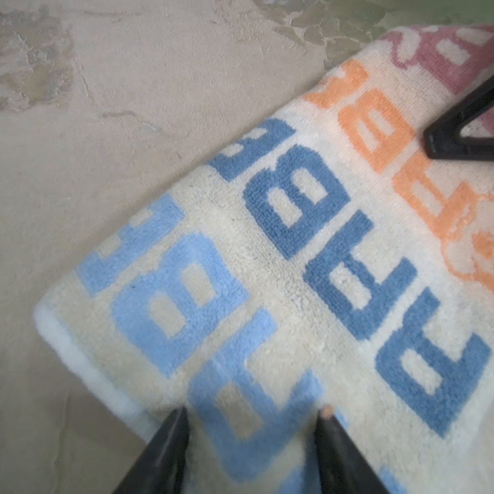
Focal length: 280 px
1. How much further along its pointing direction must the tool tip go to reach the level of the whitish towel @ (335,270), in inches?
1.4 in.
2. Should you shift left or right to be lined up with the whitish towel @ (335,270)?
Right.
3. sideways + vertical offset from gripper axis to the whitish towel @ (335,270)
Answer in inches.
1.4 in to the right; 1.0 in up.
